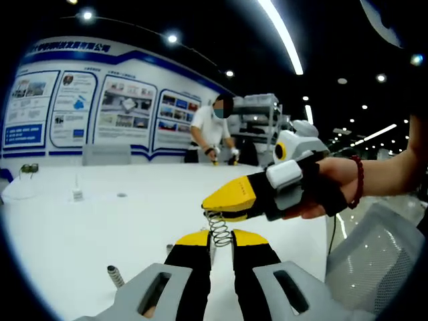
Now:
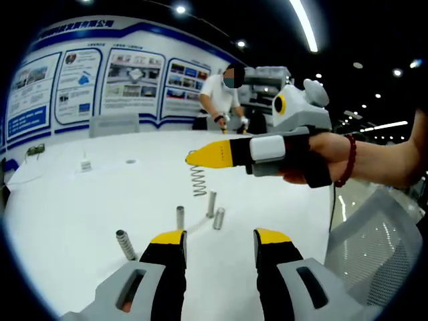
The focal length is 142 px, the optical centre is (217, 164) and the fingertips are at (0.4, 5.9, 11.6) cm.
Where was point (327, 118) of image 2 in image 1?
[321, 143]
